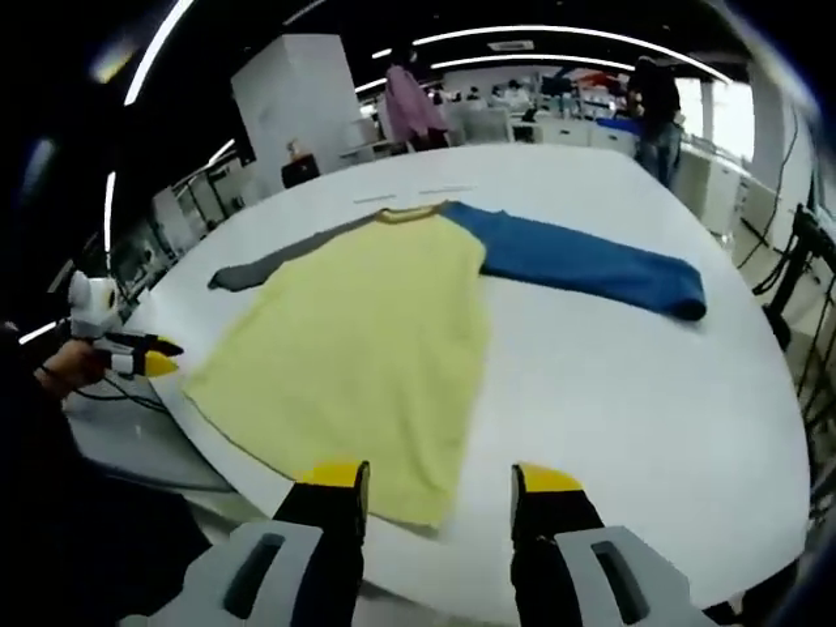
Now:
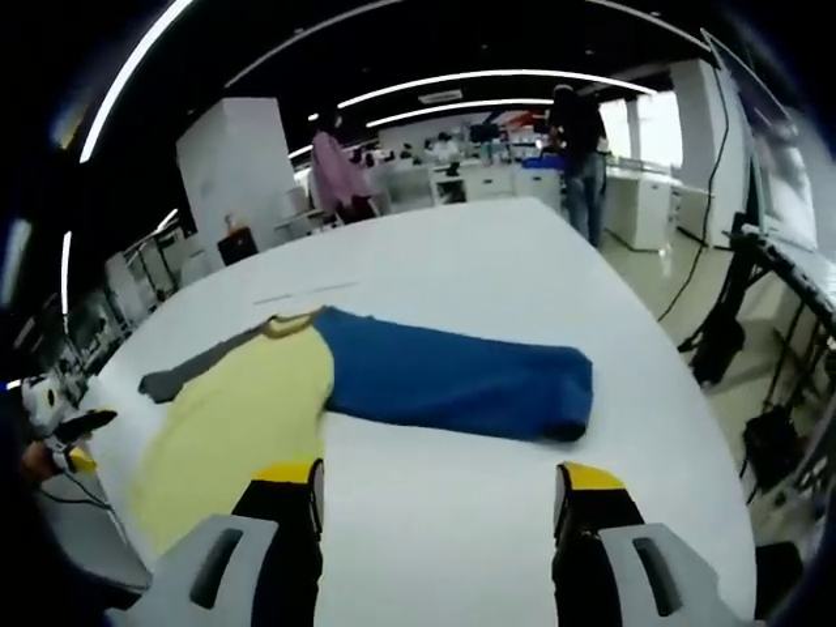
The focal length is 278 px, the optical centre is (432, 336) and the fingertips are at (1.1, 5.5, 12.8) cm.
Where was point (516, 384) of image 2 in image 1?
[646, 276]
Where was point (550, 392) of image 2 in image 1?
[673, 284]
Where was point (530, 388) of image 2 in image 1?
[657, 280]
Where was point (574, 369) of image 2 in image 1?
[687, 273]
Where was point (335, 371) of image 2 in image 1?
[482, 245]
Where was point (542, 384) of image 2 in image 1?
[665, 279]
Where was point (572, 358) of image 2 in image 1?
[685, 266]
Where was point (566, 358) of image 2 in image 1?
[680, 265]
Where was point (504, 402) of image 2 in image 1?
[638, 286]
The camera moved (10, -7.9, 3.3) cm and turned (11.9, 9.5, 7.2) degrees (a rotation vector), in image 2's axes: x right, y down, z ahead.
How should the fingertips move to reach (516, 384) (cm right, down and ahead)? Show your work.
In image 1: (646, 276)
Lens distortion: too large to triangulate
Depth by eye ≈ 22.3 cm
Right of the camera ≈ 7.1 cm
Down from the camera ≈ 4.0 cm
From the fingertips = (right, down, depth) - fingertips = (7.1, 4.0, 22.3) - (1.1, 5.5, 12.8) = (6.0, -1.5, 9.5) cm
Is that point where the fingertips would close? no
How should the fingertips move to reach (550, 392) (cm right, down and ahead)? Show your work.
In image 1: (673, 284)
Lens distortion: too large to triangulate
Depth by eye ≈ 20.6 cm
Right of the camera ≈ 9.5 cm
Down from the camera ≈ 4.5 cm
From the fingertips = (right, down, depth) - fingertips = (9.5, 4.5, 20.6) - (1.1, 5.5, 12.8) = (8.4, -1.0, 7.8) cm
Is that point where the fingertips would close? no
